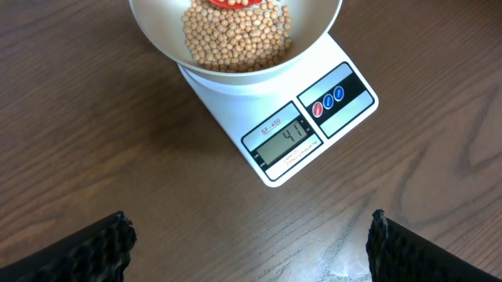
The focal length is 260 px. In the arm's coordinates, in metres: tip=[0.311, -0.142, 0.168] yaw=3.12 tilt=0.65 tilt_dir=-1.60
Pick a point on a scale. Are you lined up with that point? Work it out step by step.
Scale: at (292, 113)
Where the gripper would land if it went straight down: (250, 205)
Error right in the image ≈ 0.041 m
Error up in the image ≈ 0.093 m
Image right, in the arm's axes = (cos(yaw), sin(yaw)) = (cos(3.12), sin(3.12)) = (-1.000, 0.022)
Image up, in the arm's axes = (-sin(yaw), cos(yaw)) = (-0.022, -1.000)
Move = error right × image right + error up × image up = 0.041 × (-1.000, 0.022) + 0.093 × (-0.022, -1.000) = (-0.043, -0.092) m
Target = tip + move = (0.311, -0.142) + (-0.043, -0.092) = (0.268, -0.234) m
Length of the move = √((-0.043)² + (-0.092)²) = 0.102 m
Lined up (within 0.02 m)? 0.102 ≥ 0.02, so no
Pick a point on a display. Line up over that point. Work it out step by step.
Display: at (292, 134)
Where the gripper would land if it went straight down: (250, 205)
Error right in the image ≈ 0.041 m
Error up in the image ≈ 0.072 m
Image right, in the arm's axes = (cos(yaw), sin(yaw)) = (cos(3.12), sin(3.12)) = (-1.000, 0.022)
Image up, in the arm's axes = (-sin(yaw), cos(yaw)) = (-0.022, -1.000)
Move = error right × image right + error up × image up = 0.041 × (-1.000, 0.022) + 0.072 × (-0.022, -1.000) = (-0.043, -0.071) m
Target = tip + move = (0.311, -0.142) + (-0.043, -0.071) = (0.268, -0.213) m
Length of the move = √((-0.043)² + (-0.071)²) = 0.083 m
Lined up before the move (within 0.02 m)? 0.083 ≥ 0.02, so no
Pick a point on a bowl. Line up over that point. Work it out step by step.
Bowl: at (158, 14)
Where the gripper would land if it went straight down: (250, 205)
Error right in the image ≈ -0.084 m
Error up in the image ≈ 0.167 m
Image right, in the arm's axes = (cos(yaw), sin(yaw)) = (cos(3.12), sin(3.12)) = (-1.000, 0.022)
Image up, in the arm's axes = (-sin(yaw), cos(yaw)) = (-0.022, -1.000)
Move = error right × image right + error up × image up = -0.084 × (-1.000, 0.022) + 0.167 × (-0.022, -1.000) = (0.080, -0.169) m
Target = tip + move = (0.311, -0.142) + (0.080, -0.169) = (0.391, -0.311) m
Length of the move = √(0.080² + (-0.169)²) = 0.187 m
Lined up before the move (within 0.02 m)? 0.187 ≥ 0.02, so no
